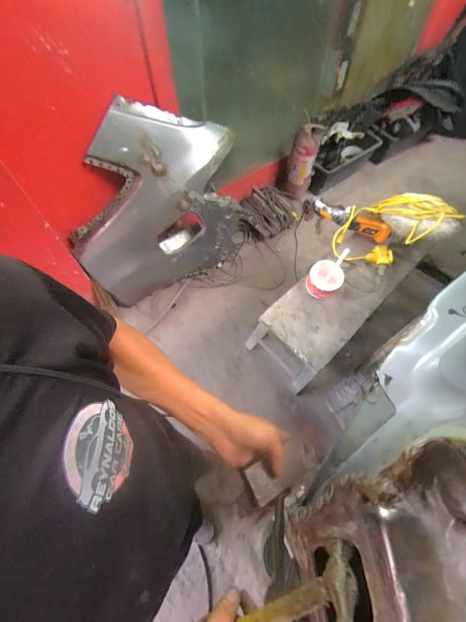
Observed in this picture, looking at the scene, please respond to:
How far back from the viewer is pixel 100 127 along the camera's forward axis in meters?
1.043

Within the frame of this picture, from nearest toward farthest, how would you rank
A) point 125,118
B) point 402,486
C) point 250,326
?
point 402,486
point 125,118
point 250,326

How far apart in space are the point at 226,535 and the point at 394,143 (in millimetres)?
2588

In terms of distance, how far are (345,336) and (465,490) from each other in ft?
1.984

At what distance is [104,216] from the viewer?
1.223m

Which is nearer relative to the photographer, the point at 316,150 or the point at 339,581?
the point at 339,581

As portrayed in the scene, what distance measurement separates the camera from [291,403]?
1.342 metres

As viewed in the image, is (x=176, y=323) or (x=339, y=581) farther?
(x=176, y=323)

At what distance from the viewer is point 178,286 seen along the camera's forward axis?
1.567m

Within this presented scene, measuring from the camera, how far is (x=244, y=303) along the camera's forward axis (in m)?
1.606

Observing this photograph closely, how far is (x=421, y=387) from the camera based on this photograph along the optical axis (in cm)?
60.2

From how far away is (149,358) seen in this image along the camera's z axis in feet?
1.381

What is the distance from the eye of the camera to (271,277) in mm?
1686

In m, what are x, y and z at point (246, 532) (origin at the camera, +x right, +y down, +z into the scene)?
(0.054, 0.880, 1.115)

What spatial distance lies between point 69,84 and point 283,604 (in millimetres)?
1358

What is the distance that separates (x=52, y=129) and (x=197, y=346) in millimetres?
1087

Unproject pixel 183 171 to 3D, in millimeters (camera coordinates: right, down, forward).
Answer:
(-213, -599, 1204)

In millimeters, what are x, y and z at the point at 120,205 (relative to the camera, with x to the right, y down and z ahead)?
(-488, -459, 1222)

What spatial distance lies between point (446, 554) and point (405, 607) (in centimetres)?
7.1

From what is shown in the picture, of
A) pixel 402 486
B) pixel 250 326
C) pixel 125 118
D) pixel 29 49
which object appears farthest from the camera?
pixel 250 326

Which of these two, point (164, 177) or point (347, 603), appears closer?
point (347, 603)

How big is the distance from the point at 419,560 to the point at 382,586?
3.08 inches

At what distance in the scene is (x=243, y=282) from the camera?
1643 millimetres
